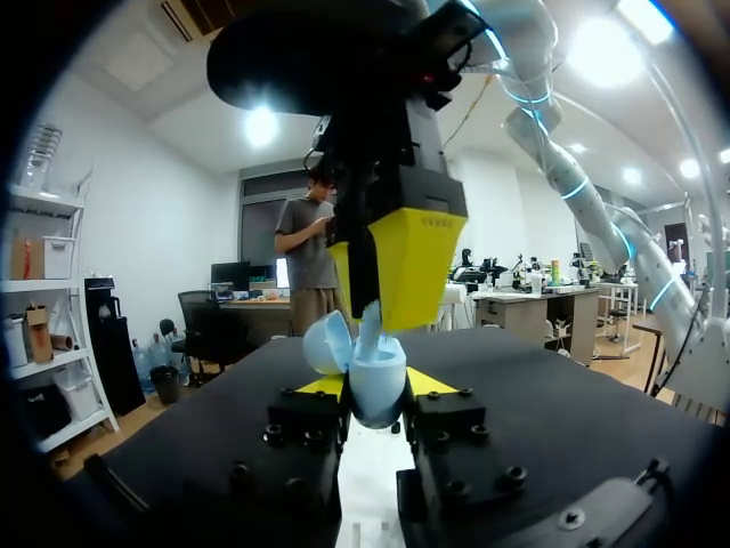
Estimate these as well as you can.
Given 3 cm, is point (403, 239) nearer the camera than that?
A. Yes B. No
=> B
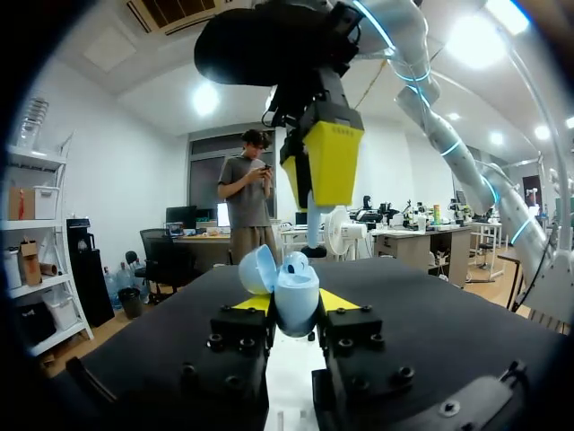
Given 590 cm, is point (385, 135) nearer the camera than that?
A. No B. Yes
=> B
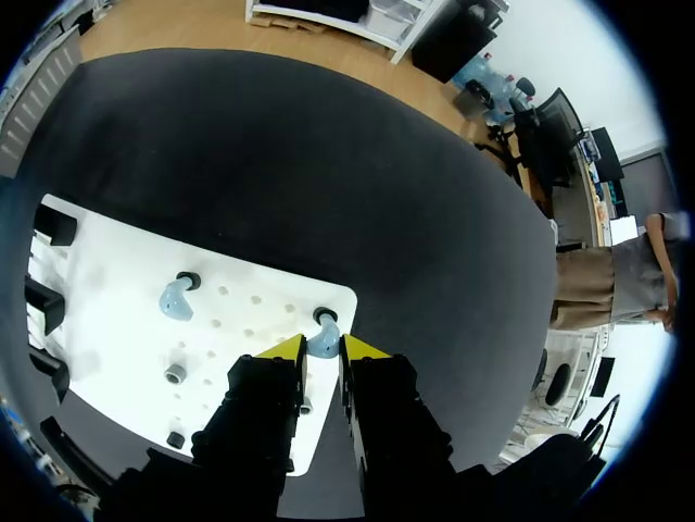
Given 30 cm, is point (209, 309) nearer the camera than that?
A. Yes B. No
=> A
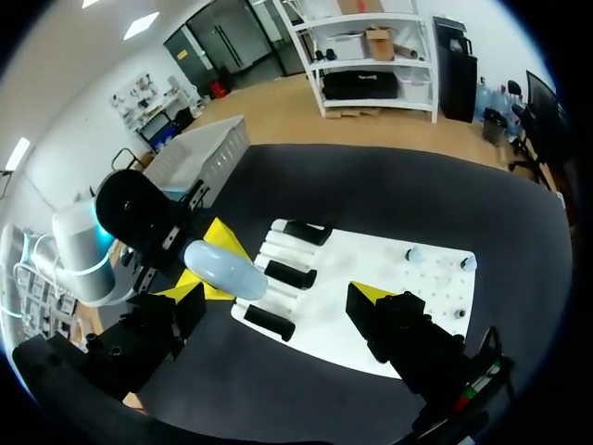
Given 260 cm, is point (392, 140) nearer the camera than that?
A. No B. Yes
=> B
